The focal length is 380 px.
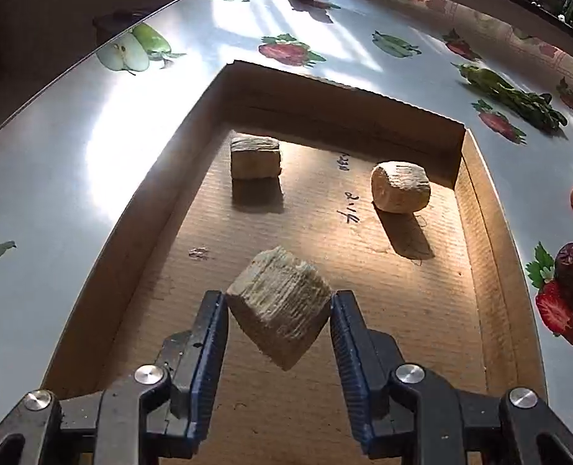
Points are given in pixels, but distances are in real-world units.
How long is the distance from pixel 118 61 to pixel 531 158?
1.420ft

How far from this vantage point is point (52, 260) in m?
0.17

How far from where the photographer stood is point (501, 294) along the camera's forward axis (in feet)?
0.63

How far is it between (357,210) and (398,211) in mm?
27

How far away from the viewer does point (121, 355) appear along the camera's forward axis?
0.15 metres

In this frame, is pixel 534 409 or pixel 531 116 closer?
pixel 534 409

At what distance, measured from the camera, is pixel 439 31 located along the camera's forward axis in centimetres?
58.3

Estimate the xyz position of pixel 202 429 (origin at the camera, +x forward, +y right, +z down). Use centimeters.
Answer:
(7.4, -1.8, 4.3)

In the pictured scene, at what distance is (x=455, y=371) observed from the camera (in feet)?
0.59

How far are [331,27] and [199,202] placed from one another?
0.39 metres

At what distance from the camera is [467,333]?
0.648ft

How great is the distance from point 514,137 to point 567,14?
123.3cm

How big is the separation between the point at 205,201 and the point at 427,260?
14.1cm

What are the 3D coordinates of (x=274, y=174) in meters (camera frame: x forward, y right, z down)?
(0.242, -0.008, -0.037)

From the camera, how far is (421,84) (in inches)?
16.23

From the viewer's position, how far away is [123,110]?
0.849ft

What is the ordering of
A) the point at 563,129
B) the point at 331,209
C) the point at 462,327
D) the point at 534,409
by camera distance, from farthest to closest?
the point at 563,129 > the point at 331,209 > the point at 462,327 > the point at 534,409

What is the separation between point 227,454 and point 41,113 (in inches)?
9.31

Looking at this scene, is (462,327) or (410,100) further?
(410,100)

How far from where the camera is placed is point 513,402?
6.6cm

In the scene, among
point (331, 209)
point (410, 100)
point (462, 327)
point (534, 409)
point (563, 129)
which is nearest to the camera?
point (534, 409)

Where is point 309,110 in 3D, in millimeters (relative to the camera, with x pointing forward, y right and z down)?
(294, 19, -97)

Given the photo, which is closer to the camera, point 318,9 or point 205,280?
point 205,280
